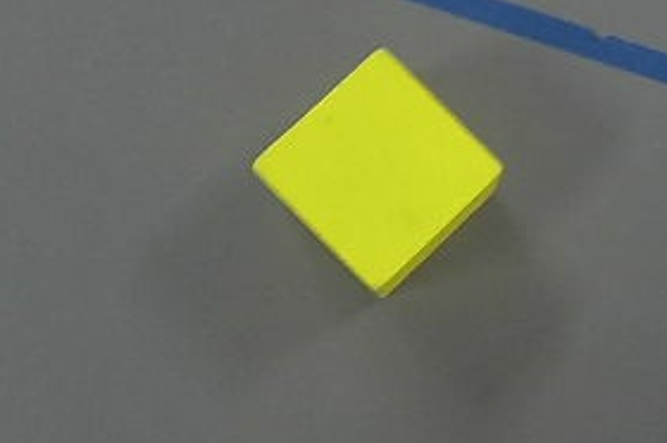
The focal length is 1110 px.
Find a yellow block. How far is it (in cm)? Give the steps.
Position in the image: (379, 170)
Edge pixels: (314, 105), (446, 236)
Size in pixels = sqrt((446 - 314)^2 + (236 - 105)^2) = 186 px
Physical size: about 5.1 cm
Distance from the camera = focal length * physical size / size in pixels = 1110 * 5.1 / 186 = 30.4 cm
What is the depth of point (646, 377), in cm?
34.7
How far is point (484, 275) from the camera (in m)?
0.35
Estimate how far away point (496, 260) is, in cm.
35.1
